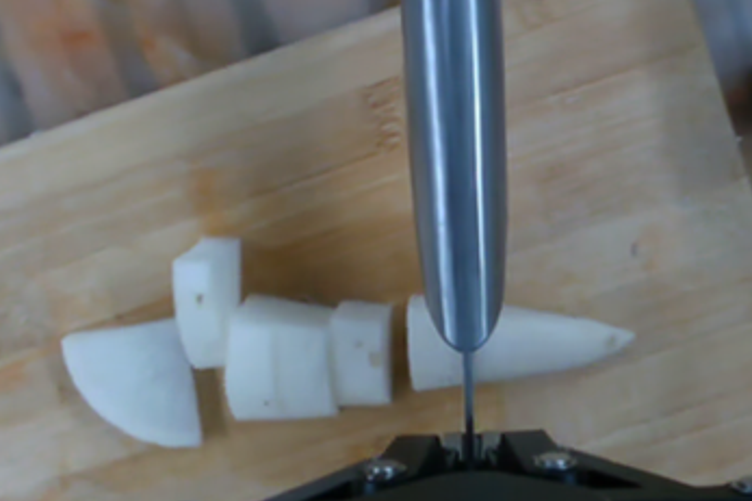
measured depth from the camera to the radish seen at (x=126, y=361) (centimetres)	28.9
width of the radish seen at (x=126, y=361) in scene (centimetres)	3.2
